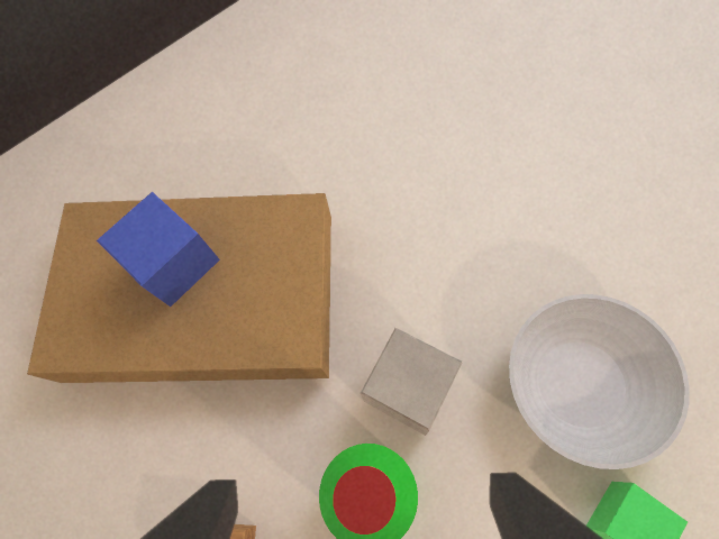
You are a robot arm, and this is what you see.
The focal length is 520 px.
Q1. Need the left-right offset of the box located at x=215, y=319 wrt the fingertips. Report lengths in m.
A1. Left 0.102 m

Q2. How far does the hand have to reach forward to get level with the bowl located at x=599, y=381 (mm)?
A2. 238 mm

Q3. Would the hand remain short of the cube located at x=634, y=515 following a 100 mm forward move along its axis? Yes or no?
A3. Yes

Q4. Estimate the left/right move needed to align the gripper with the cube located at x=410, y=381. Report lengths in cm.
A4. Right 3.4 cm

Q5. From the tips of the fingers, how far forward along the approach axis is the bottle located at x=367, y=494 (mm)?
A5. 109 mm

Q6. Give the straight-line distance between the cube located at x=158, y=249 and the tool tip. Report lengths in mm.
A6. 260 mm

